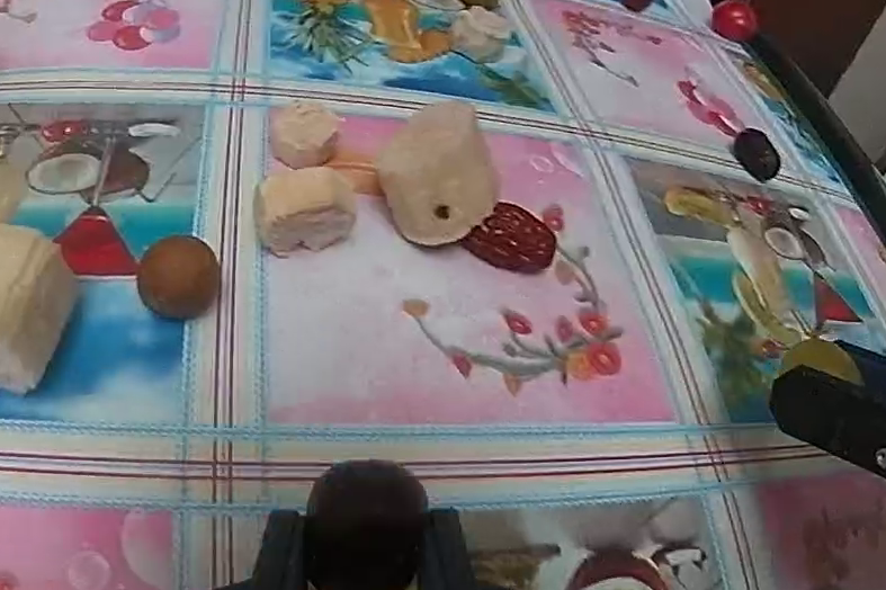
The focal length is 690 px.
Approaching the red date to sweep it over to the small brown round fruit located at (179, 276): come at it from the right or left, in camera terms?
right
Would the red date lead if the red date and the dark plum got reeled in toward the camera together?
no
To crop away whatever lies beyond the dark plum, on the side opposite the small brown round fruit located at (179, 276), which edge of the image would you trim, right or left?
right
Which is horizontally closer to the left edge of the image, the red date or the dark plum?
the dark plum
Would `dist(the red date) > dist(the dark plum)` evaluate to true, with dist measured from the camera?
yes
